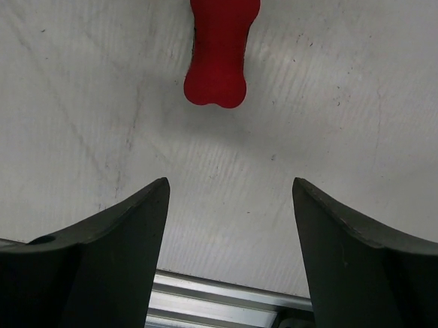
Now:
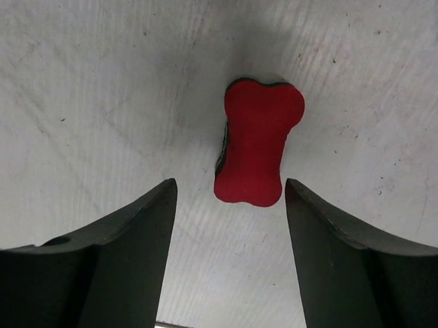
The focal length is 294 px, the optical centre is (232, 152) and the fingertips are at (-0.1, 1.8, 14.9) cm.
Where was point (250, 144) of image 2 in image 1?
[214, 38]
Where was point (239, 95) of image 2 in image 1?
out of view
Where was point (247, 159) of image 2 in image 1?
[212, 54]
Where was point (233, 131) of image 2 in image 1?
[198, 26]
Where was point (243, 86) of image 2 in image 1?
out of view
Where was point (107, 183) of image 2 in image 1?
[83, 99]
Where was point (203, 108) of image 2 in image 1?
[173, 17]
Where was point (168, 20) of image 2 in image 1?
out of view
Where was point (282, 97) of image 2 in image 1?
out of view
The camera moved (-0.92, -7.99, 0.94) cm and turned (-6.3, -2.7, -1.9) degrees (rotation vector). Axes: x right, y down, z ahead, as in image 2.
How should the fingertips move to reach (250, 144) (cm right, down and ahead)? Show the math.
In image 1: (214, 38)
Lens distortion: small
Corrected for the turn = (214, 38) rotated by (6.3, 2.7, 1.9) degrees = (232, -1)
Parallax in y = -1 - 144 = -145 px
Pixels from centre = -1 - 152 = -153 px
Depth = (focal length * move down - pixels from centre * move ahead) / parallax = (294 * (-7.99) - (-153) * 0.94) / (-145) = (-2349.06 - (-143.82)) / (-145) = -2205.24 / (-145) = 15.2 cm
Right of the camera = (x - centre x) * depth / focal length = (250 - 232) * 15.2 / 294 = 0.9 cm
Down from the camera = (y - centre y) * depth / focal length = (144 - 152) * 15.2 / 294 = -0.4 cm
Offset = (right, down, depth) - fingertips = (0.9, -0.4, 15.2) - (-0.1, 1.8, 14.9) = (1.0, -2.2, 0.3) cm
Would the fingertips close on that exact spot? no
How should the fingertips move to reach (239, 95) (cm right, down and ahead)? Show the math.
In image 1: out of view, so can't triangulate
Depth ≈ 14.1 cm
Right of the camera = (x - centre x) * depth / focal length = (239 - 232) * 14.1 / 294 = 0.3 cm
Down from the camera = (y - centre y) * depth / focal length = (95 - 152) * 14.1 / 294 = -2.7 cm
Offset = (right, down, depth) - fingertips = (0.3, -2.7, 14.1) - (-0.1, 1.8, 14.9) = (0.4, -4.5, -0.8) cm
Would the fingertips close on that exact spot? no
